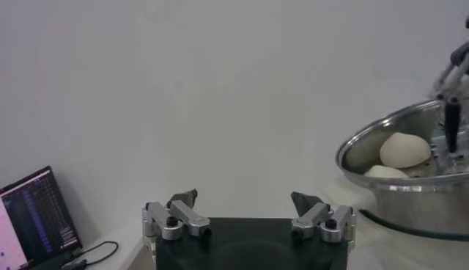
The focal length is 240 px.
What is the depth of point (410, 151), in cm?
41.2
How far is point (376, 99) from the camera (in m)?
0.642
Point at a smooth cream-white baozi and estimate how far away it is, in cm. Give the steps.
Location: (404, 151)
Opposite edges: (405, 134), (405, 167)
Size in pixels = 167 - 134 = 33 px
True size: about 5.9 cm
Distance from the camera = focal length * true size / size in pixels = 240 * 5.9 / 33 = 42.9 cm
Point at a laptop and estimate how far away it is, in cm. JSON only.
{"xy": [39, 240], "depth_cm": 68.5}
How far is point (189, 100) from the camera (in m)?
0.658
